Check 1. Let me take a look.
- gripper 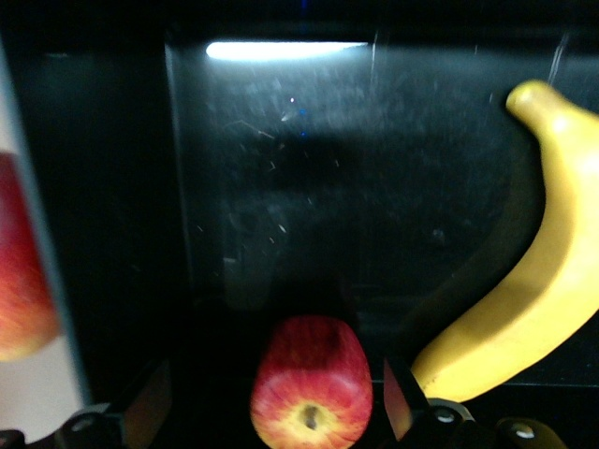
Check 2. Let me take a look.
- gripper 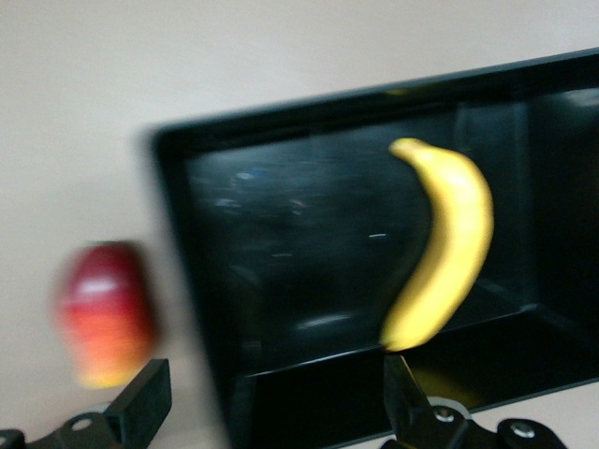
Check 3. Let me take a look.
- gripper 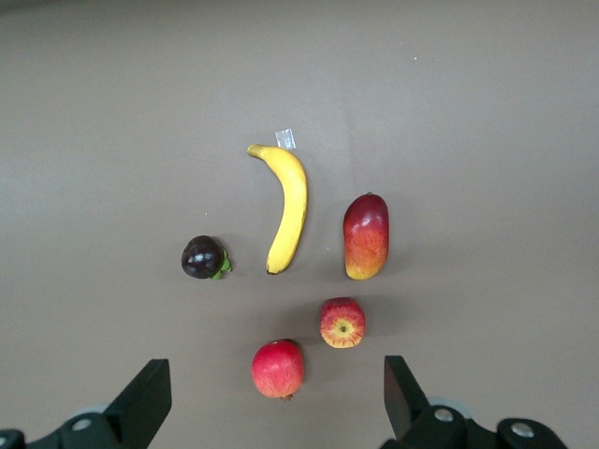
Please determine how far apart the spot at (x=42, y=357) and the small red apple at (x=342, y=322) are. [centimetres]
Best guess: 50.5cm.
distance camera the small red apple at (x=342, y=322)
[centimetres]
I'd estimate 49.3cm.
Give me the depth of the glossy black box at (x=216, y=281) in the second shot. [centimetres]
Around 32.3cm.
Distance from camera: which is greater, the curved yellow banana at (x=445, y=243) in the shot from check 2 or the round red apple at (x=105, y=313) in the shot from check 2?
The curved yellow banana is farther.
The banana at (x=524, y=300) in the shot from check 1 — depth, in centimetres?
That's 19.6cm.
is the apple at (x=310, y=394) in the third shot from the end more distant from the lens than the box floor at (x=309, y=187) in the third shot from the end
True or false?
false
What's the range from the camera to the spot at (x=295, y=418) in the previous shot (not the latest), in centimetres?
The depth is 28.7cm.
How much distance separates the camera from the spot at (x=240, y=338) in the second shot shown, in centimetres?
The camera is 33.6cm from the spot at (x=240, y=338) in the second shot shown.
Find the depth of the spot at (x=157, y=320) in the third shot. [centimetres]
The spot at (x=157, y=320) in the third shot sits about 57.4cm away.
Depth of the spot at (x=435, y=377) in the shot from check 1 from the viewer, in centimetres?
21.5cm or so.
